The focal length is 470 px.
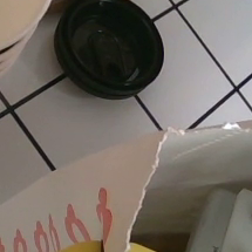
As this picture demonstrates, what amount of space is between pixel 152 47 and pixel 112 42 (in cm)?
3.4

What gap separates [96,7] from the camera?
14.72 inches

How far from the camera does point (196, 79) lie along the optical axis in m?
0.44

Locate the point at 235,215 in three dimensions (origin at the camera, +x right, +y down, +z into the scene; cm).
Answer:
(4.1, 3.3, 17.8)

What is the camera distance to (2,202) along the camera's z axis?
328mm

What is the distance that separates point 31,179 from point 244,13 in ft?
0.96

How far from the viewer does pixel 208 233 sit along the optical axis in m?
0.18

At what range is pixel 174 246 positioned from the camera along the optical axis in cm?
23.4

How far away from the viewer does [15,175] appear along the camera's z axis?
337mm

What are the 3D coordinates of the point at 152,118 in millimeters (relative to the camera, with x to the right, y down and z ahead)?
(23, -6, 405)

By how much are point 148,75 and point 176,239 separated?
0.17 m

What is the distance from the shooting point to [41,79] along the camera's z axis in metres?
0.37

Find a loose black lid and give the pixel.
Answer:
[109, 46]

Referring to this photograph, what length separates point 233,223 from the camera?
177mm
